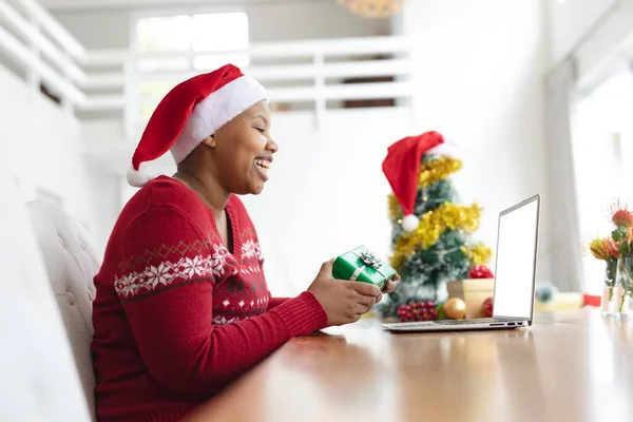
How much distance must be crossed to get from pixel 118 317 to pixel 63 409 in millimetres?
680

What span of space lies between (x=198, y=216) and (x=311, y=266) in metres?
4.39

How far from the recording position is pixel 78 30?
24.5 feet

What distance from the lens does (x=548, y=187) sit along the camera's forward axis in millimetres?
5375

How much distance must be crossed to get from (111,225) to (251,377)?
5.49 m

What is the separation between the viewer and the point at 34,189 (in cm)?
452

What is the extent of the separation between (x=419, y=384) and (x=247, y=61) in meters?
7.33

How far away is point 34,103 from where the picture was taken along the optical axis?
465 centimetres

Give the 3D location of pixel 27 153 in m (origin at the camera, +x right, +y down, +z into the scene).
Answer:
(-1.79, -0.36, 4.44)

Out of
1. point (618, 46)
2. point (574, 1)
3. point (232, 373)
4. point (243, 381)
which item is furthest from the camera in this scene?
point (574, 1)

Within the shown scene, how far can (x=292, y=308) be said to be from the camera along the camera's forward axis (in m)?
1.12

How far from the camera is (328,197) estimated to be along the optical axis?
5.46 m

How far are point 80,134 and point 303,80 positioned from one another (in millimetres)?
2750

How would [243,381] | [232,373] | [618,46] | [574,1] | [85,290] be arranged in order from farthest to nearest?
[574,1], [618,46], [85,290], [232,373], [243,381]

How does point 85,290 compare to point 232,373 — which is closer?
point 232,373

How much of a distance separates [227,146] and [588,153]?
408 centimetres

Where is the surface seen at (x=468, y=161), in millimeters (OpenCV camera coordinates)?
(1159, -373, 5449)

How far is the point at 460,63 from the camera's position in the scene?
5633mm

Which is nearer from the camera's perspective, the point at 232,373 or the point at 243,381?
the point at 243,381

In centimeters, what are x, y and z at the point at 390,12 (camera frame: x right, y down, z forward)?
(54, -144, 521)

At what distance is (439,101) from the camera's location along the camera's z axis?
556 cm

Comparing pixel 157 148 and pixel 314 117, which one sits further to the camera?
pixel 314 117

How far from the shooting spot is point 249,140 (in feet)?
4.43
